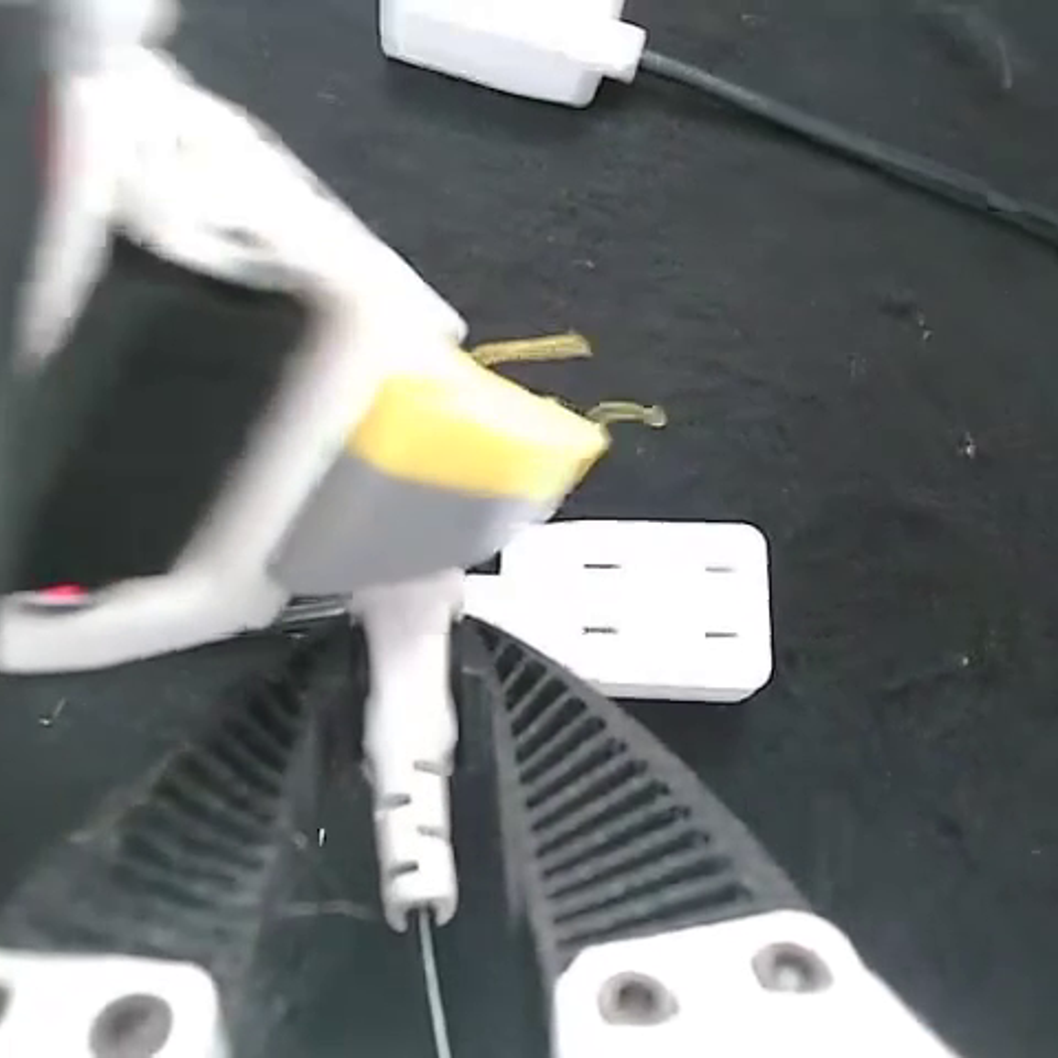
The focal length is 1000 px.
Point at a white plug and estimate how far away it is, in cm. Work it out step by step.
Location: (541, 49)
Opposite edges: (386, 52), (640, 52)
Apparent size = 640 - 386 = 254 px
Actual size ≈ 6.0 cm
Distance = focal length * actual size / apparent size = 1000 * 6.0 / 254 = 23.6 cm
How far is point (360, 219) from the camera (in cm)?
22.7
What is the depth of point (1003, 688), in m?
0.199
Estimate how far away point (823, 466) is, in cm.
21.3
